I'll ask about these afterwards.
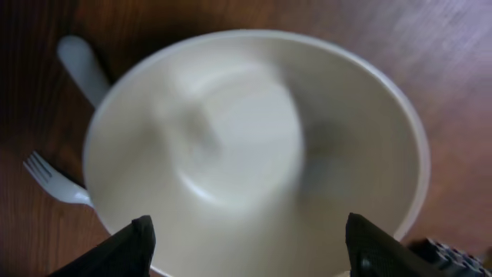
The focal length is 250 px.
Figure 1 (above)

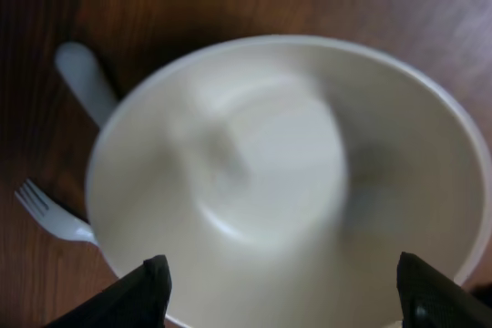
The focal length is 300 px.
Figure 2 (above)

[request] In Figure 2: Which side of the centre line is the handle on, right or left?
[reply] left
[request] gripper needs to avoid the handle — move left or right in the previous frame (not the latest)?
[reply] right
